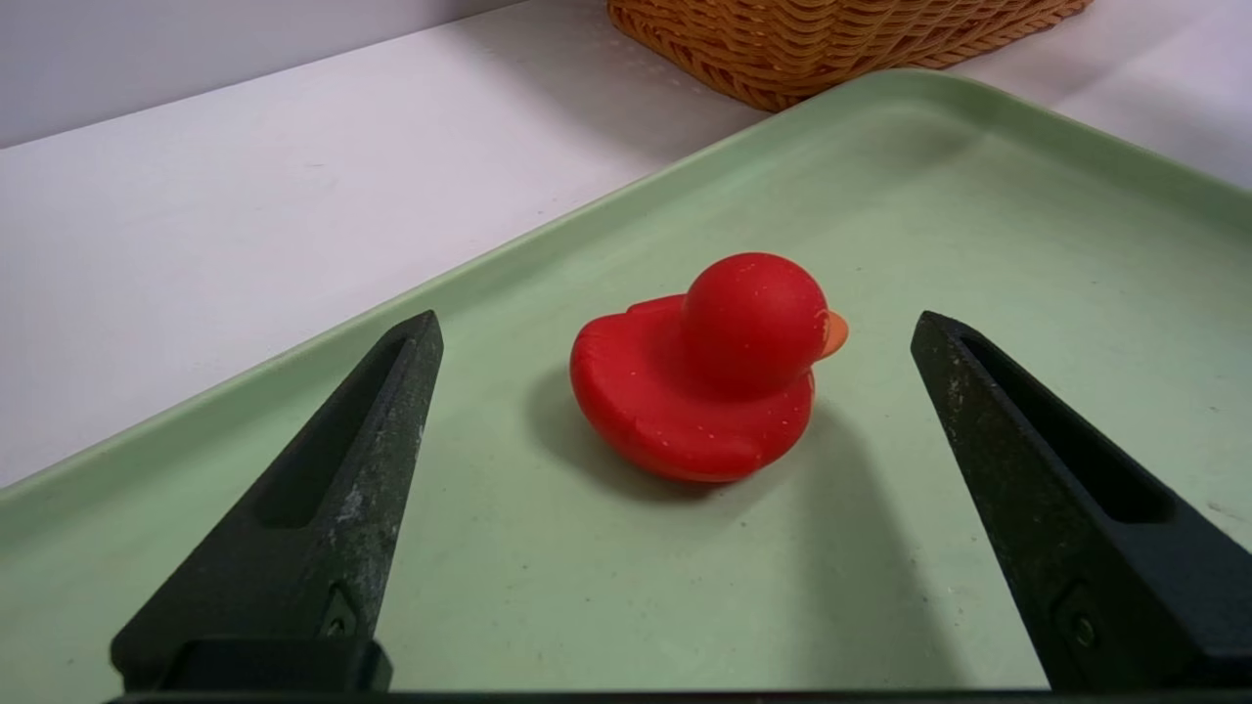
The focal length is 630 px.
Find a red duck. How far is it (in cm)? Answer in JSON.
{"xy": [689, 365], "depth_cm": 13.2}
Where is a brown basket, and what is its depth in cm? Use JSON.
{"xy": [771, 50], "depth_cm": 22.2}
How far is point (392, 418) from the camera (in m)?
0.093
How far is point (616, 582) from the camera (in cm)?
12.1
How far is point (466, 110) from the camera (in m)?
0.245
